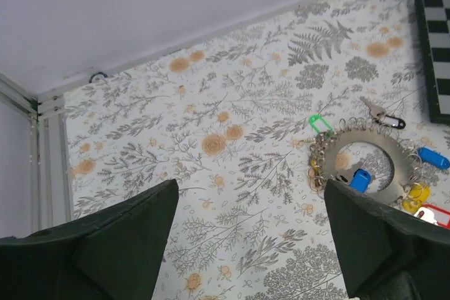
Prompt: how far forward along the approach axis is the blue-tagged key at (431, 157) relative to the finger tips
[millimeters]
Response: 170 mm

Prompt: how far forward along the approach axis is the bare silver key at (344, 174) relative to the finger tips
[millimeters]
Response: 149 mm

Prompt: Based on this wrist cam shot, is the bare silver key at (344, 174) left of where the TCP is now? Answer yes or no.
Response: no

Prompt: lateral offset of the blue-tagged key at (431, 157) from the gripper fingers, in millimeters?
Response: 270 mm right

